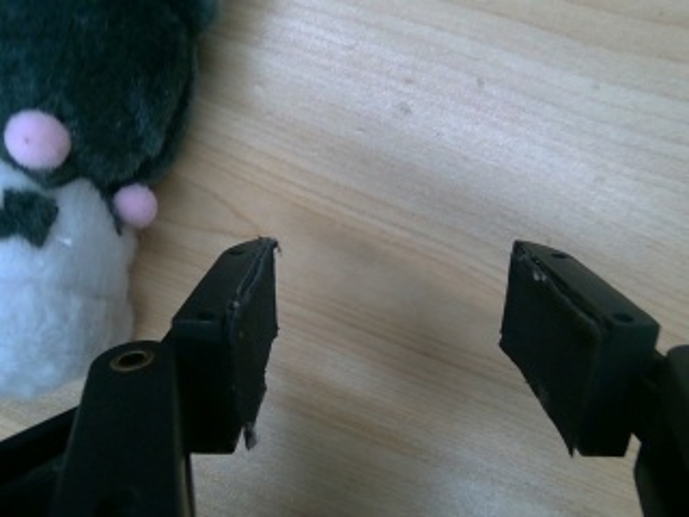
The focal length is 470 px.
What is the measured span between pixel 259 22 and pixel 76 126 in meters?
0.063

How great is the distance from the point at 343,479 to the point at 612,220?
10.3 cm

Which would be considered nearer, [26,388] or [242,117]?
[26,388]

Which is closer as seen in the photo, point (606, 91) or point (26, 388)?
point (26, 388)

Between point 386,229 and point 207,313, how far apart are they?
6.8 centimetres

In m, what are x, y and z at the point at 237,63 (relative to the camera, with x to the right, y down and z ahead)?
(-0.030, -0.055, 0.132)

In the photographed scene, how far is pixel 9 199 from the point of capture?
0.085 metres

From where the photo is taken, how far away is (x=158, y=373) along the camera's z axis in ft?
0.212

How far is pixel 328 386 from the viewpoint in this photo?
0.420 ft

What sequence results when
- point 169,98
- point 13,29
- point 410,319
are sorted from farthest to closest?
1. point 410,319
2. point 169,98
3. point 13,29

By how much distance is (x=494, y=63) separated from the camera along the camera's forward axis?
0.131 m

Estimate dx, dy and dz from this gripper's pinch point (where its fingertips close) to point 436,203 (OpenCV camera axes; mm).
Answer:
(15, -22, 17)

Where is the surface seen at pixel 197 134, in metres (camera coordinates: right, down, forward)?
(-0.041, -0.035, 0.131)

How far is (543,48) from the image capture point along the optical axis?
13.1 cm

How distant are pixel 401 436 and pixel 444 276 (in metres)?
0.045

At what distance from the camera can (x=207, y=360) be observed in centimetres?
7.1

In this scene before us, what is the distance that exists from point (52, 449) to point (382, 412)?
8.2 cm

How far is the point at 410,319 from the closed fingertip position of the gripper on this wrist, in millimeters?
21

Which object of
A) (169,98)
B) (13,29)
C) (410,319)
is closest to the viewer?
(13,29)

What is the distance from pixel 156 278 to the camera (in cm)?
13.0

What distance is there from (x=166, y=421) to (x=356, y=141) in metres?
0.094

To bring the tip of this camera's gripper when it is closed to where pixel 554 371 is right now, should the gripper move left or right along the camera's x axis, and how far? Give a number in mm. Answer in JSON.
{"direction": "right", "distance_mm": 26}

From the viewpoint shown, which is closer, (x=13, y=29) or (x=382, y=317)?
(x=13, y=29)

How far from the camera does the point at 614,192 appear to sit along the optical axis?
13.0 centimetres

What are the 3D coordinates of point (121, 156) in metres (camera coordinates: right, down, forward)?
(-0.049, -0.022, 0.103)

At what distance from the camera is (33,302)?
0.086m

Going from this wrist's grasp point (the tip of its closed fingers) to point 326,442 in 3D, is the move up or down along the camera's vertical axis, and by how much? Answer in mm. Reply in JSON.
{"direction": "down", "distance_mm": 44}
